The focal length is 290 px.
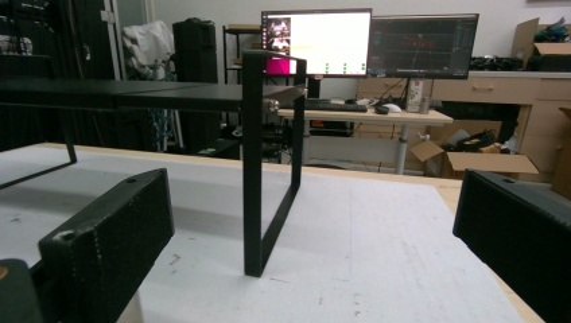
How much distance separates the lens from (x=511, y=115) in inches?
86.12

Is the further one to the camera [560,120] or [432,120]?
[560,120]

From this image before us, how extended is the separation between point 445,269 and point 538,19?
2.719m

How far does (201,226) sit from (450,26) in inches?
64.47

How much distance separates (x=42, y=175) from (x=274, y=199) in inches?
14.79

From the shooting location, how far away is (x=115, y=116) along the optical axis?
72.49 inches

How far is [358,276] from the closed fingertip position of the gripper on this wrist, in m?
0.176

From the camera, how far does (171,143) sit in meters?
2.516

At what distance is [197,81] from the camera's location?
2.426 m

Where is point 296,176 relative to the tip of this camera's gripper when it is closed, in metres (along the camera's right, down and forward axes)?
(0.009, 0.018, 0.323)

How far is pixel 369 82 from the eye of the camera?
93.65 inches

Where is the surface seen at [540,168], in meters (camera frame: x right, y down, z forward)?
(1.906, 0.062, 2.166)

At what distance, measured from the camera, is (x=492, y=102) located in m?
2.184

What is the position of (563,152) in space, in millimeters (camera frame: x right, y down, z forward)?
(1934, -54, 2020)

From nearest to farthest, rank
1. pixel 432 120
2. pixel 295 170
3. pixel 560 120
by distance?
pixel 295 170
pixel 432 120
pixel 560 120

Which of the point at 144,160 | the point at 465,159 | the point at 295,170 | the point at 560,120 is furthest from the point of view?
the point at 560,120

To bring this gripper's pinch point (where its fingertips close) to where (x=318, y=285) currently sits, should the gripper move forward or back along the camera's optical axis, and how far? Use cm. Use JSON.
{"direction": "forward", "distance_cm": 12.7}

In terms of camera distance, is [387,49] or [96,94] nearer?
[96,94]

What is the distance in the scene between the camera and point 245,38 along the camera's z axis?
3.223 metres

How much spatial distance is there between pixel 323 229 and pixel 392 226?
80 mm

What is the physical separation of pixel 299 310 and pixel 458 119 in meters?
2.508

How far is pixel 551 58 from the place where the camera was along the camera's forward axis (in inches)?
81.09

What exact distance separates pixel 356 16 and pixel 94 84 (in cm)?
148.5

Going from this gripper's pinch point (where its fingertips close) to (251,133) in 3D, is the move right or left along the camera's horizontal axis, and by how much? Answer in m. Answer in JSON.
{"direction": "left", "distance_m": 0.033}

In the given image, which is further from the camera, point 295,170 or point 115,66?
point 115,66

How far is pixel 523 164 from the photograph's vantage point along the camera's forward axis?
179.2cm

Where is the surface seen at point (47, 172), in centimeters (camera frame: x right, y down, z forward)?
(-38.2, 2.0, 46.7)
